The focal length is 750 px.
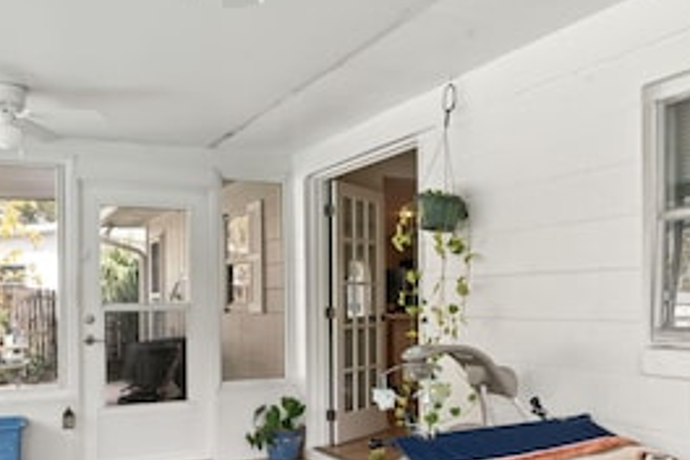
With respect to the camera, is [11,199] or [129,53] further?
[11,199]

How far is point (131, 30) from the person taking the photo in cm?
338

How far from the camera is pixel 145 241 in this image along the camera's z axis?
18.5 ft

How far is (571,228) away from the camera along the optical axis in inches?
120

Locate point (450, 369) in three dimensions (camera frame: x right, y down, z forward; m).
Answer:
(0.48, 0.63, 3.27)

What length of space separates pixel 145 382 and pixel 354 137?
2.35m

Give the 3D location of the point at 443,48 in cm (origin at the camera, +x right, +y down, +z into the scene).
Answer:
(46, -81, 349)

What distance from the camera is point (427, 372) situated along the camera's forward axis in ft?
11.1

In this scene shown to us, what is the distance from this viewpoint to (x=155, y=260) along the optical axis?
18.5 ft

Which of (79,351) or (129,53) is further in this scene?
(79,351)

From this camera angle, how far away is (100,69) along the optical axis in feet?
12.9

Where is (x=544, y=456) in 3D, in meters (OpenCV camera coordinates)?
(0.69, 0.78, 2.44)

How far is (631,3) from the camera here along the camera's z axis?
286 cm

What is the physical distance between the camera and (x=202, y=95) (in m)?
4.40

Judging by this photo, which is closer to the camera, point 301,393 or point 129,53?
point 129,53

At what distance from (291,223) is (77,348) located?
1787 millimetres

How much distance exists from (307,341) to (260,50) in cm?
257

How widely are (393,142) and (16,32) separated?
1993mm

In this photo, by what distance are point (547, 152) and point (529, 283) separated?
0.57 m

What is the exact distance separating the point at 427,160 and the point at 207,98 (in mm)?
1317

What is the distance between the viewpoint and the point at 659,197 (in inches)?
107

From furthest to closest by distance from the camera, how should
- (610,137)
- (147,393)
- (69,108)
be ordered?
(147,393)
(69,108)
(610,137)

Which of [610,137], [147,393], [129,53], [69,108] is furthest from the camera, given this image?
[147,393]
